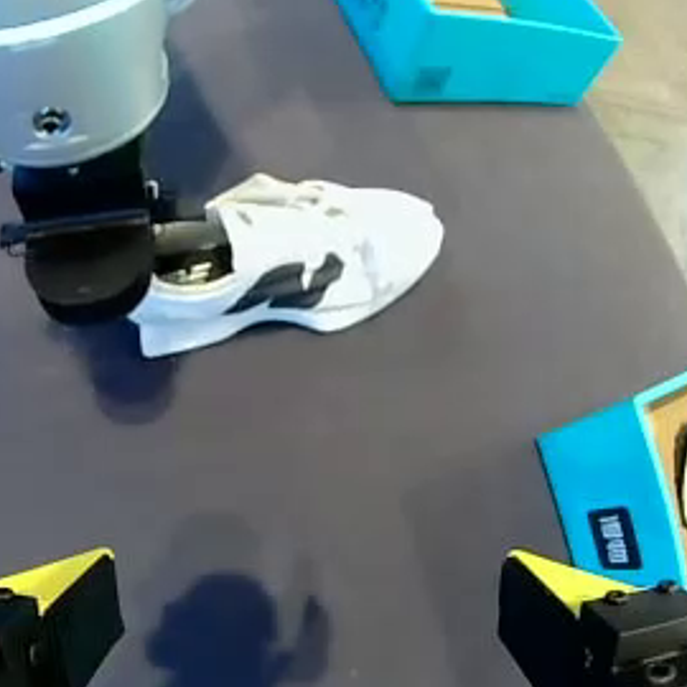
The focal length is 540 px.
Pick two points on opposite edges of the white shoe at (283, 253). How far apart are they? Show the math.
Real size ≈ 12.7 cm
Opposite edges: (272, 177), (294, 328)
Size in pixels = √((294 − 272)² + (328 − 177)²) = 153 px
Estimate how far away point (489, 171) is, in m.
0.563
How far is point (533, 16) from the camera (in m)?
0.639
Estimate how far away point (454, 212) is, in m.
0.534
